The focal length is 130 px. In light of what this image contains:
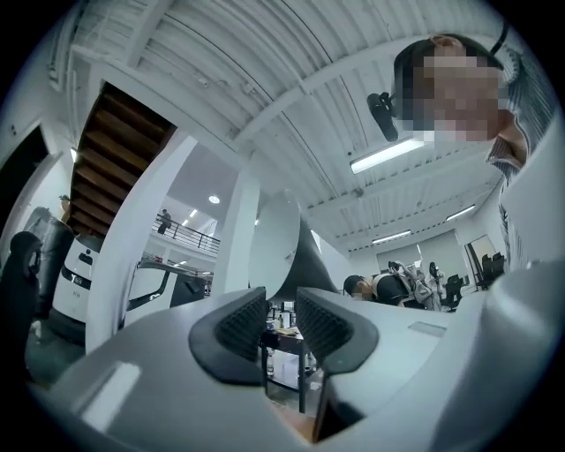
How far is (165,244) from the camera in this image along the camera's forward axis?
4472 mm

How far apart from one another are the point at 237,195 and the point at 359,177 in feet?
6.351

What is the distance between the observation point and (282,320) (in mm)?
1284

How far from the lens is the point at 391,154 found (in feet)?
4.001

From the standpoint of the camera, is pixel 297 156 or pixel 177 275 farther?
pixel 297 156

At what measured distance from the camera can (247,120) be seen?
129.7cm

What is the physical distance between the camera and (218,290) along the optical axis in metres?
0.882

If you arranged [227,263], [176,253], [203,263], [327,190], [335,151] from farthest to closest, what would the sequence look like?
1. [203,263]
2. [176,253]
3. [327,190]
4. [335,151]
5. [227,263]

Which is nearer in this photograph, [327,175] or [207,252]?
[327,175]

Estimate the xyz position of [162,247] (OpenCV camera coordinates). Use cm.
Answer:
(-483.0, 93.0, 436.4)

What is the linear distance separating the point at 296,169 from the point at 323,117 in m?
0.831

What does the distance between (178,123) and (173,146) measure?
12.53 inches

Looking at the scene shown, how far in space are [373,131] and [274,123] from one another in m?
1.250

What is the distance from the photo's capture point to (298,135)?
1.447 meters

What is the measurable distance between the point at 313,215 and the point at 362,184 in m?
1.094

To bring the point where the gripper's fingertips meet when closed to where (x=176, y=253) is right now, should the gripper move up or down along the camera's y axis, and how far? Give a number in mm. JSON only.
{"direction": "down", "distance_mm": 1201}

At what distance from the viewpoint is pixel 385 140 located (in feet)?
4.420

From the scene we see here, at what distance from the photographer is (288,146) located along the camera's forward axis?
1598 millimetres

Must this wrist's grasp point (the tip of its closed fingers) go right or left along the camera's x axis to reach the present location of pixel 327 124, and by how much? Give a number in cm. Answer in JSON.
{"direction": "right", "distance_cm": 53.6}

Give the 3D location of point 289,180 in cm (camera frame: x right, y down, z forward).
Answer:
(12.8, -72.5, 211.1)

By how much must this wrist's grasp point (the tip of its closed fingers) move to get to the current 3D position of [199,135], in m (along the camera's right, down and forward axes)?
(-0.904, -1.031, 1.051)

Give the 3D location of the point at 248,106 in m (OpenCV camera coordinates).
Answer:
(-0.353, -1.282, 1.139)

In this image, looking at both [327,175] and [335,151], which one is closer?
[335,151]

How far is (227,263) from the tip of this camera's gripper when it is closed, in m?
0.956

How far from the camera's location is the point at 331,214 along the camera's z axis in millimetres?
2939

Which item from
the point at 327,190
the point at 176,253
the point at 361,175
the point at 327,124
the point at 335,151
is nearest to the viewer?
the point at 327,124

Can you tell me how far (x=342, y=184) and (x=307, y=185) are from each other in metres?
0.600
